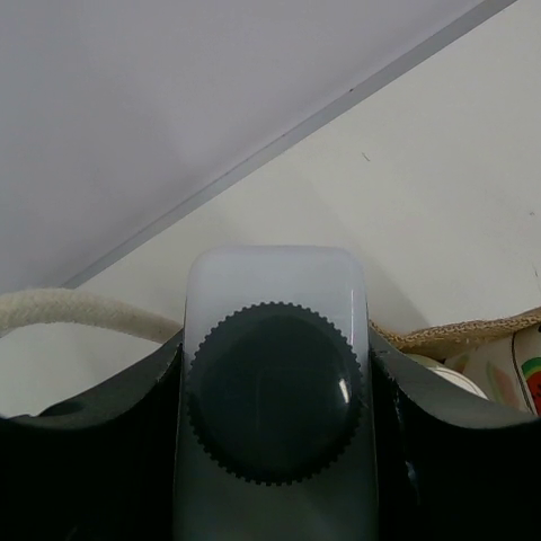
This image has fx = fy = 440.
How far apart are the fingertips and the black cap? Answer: The fingertips are 0.060 m from the black cap.
